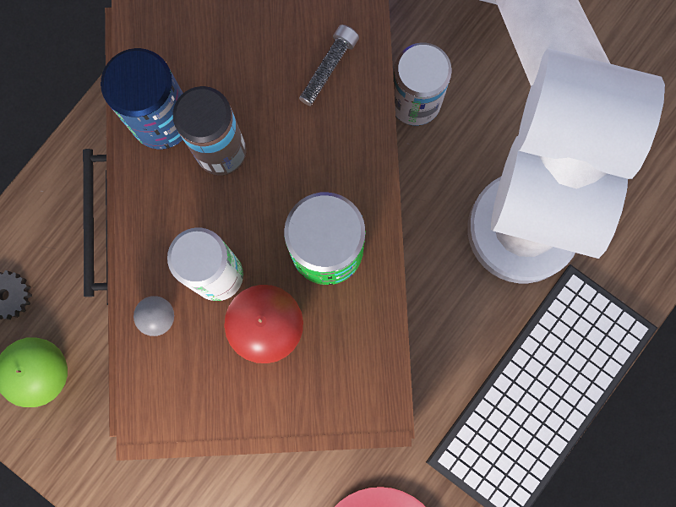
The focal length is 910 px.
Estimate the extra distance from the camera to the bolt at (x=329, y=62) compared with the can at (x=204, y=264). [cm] 14.7
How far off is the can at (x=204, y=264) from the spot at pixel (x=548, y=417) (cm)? 50.9
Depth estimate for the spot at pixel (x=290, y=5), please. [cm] 97.6
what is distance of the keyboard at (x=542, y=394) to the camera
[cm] 109.9
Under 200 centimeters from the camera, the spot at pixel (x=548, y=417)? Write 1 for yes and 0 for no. 1
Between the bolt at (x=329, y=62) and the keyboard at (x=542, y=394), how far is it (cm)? 47.3
